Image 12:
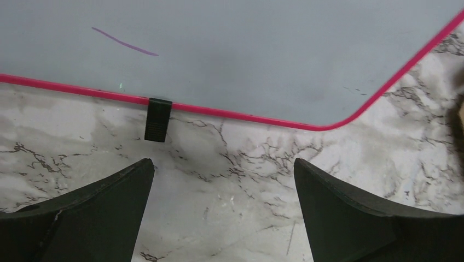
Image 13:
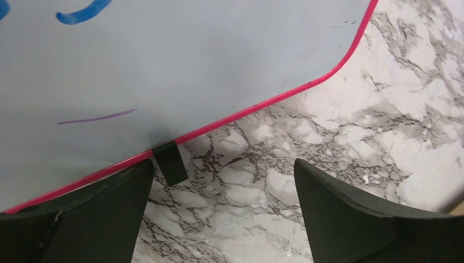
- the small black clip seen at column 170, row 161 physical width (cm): 1.3
